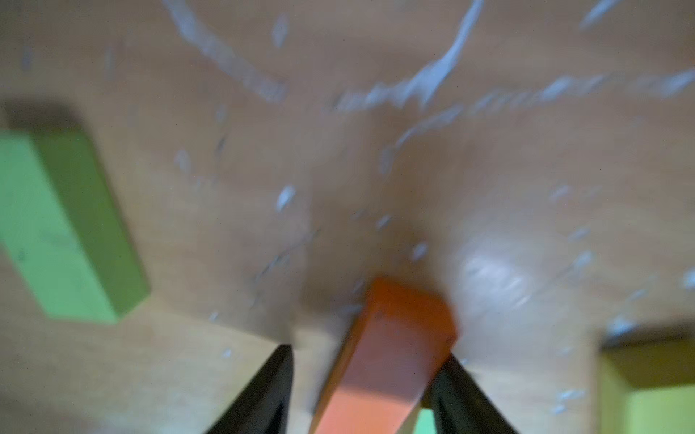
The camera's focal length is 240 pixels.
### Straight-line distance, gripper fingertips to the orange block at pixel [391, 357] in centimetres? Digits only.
2.2

